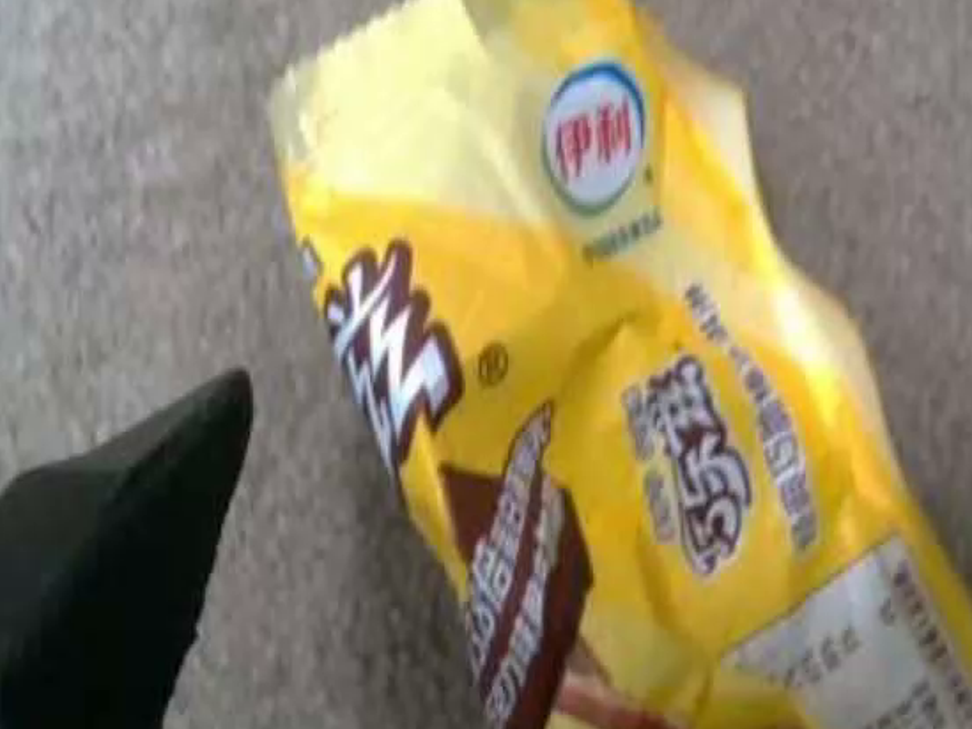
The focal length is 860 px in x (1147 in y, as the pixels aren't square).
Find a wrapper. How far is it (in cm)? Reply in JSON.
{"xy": [666, 498], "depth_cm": 12.3}
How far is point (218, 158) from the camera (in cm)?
15.3
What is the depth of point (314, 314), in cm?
15.0
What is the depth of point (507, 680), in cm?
10.9
